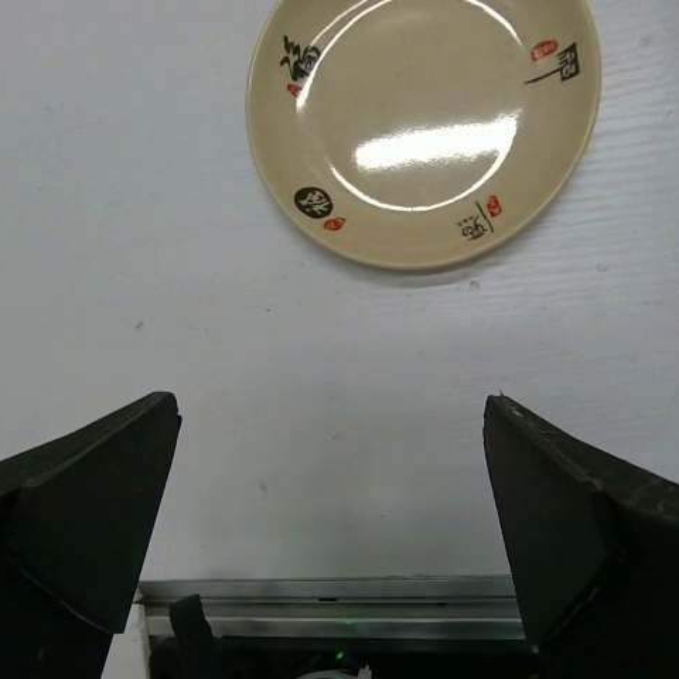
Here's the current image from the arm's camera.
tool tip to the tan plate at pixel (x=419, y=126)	15.7 cm.
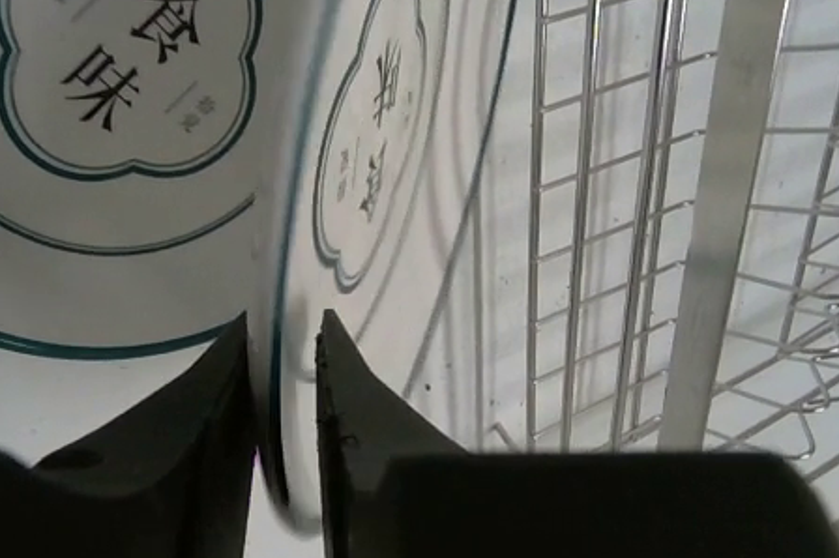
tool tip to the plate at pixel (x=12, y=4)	10.5 cm.
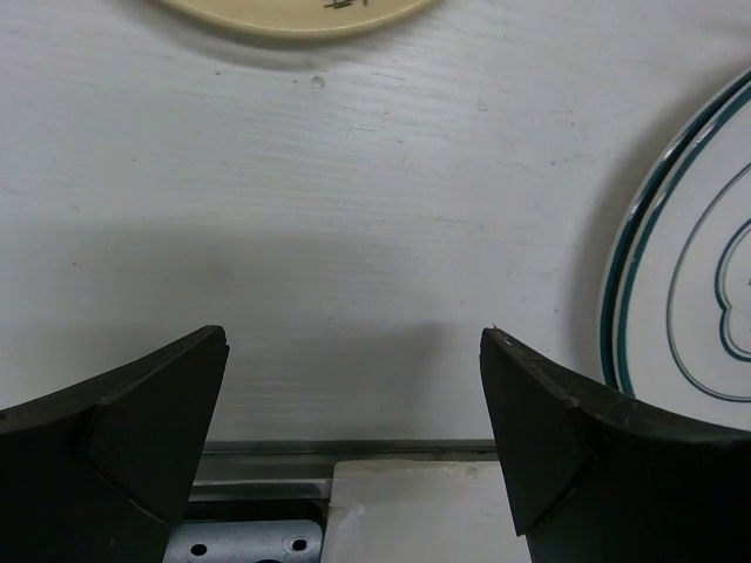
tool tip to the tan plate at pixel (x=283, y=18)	9.4 cm.
